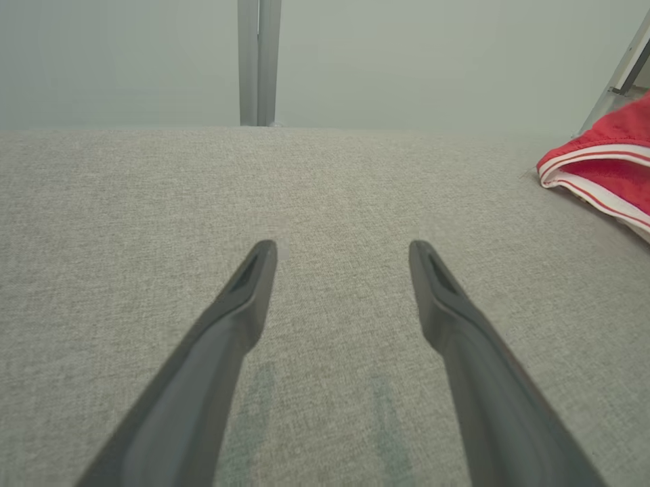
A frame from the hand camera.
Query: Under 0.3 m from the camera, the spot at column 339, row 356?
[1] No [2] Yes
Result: 2
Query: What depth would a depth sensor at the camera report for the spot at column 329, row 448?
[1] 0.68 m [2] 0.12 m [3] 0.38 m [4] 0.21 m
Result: 2
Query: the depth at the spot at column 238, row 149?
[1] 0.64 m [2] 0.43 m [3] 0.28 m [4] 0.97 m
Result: 3
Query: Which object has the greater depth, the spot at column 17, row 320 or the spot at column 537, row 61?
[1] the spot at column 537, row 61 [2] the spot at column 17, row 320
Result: 1
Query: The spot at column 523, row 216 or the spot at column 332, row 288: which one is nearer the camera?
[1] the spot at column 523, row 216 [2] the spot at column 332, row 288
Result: 2
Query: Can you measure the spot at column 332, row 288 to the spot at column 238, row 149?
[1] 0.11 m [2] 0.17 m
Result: 2
